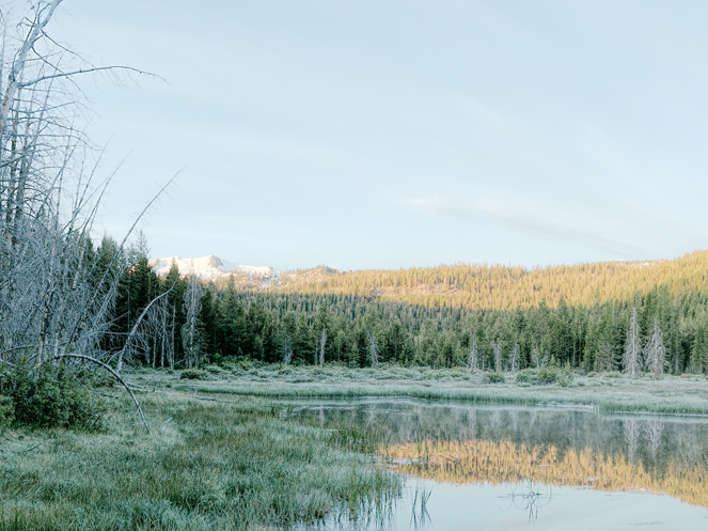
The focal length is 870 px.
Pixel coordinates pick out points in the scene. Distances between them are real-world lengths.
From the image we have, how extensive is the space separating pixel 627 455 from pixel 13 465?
1780 centimetres

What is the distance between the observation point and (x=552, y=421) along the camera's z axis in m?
40.2

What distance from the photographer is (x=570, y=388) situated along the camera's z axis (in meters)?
75.3

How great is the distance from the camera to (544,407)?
5078 centimetres

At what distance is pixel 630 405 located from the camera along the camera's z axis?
164ft

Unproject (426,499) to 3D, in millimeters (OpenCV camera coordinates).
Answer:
(1542, 4563, 17873)

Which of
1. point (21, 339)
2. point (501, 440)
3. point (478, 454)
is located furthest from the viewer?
point (21, 339)

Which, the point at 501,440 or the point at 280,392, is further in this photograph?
the point at 280,392

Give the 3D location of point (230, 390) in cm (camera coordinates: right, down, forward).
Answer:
(-713, 733, 5565)

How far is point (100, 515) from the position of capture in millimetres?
12882

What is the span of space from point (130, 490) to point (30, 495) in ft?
5.32

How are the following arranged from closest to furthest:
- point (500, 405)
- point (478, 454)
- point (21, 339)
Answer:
point (478, 454) < point (21, 339) < point (500, 405)

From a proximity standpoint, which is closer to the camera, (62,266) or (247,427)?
(247,427)

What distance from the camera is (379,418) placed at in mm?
39492

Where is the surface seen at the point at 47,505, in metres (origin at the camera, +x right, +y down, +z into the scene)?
(-4.04, 3.18, 13.02)

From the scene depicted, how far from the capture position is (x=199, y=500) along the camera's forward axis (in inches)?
580

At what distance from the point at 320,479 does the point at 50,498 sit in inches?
224

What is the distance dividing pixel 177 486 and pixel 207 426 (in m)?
11.2

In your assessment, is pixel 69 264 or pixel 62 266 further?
pixel 69 264

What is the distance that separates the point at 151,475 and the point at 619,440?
2003 centimetres

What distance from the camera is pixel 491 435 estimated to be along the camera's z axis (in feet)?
107

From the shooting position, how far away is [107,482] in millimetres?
15388

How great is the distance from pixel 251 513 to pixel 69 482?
295 centimetres
